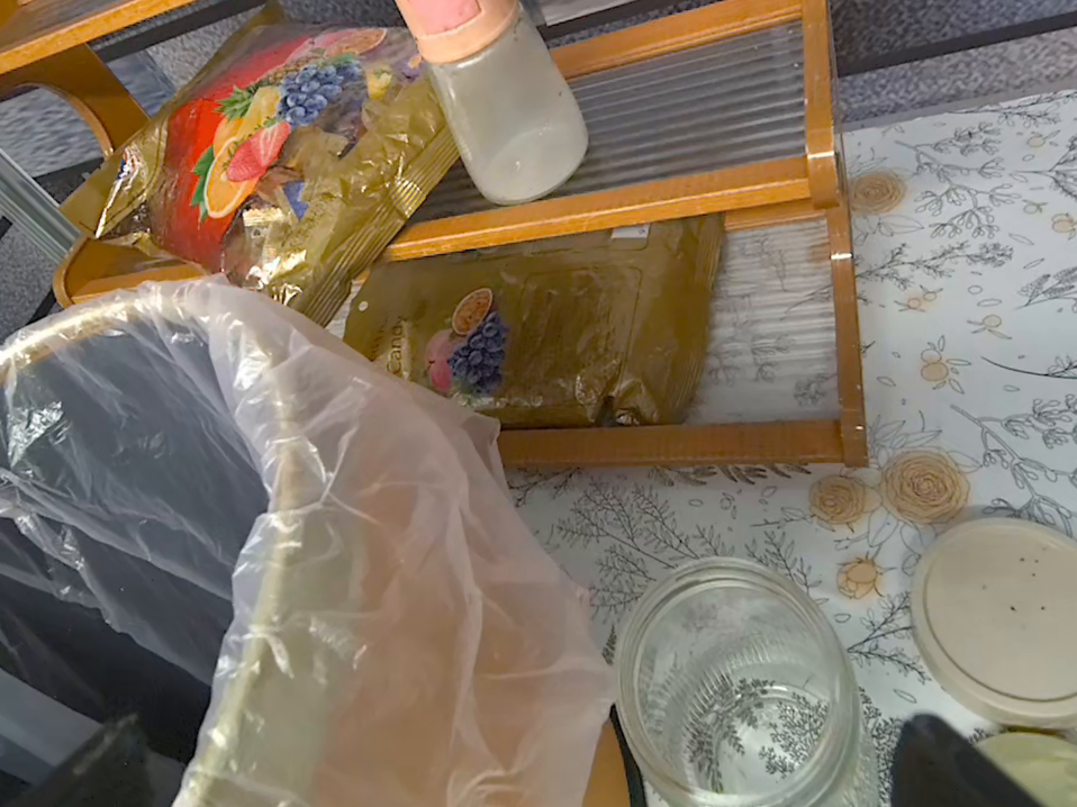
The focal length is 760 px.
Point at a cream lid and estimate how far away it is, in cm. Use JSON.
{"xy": [1022, 609], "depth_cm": 31.9}
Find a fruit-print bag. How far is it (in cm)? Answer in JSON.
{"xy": [272, 178], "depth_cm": 40.6}
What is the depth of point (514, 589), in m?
0.18
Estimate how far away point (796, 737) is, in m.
0.34
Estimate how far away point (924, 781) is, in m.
0.09
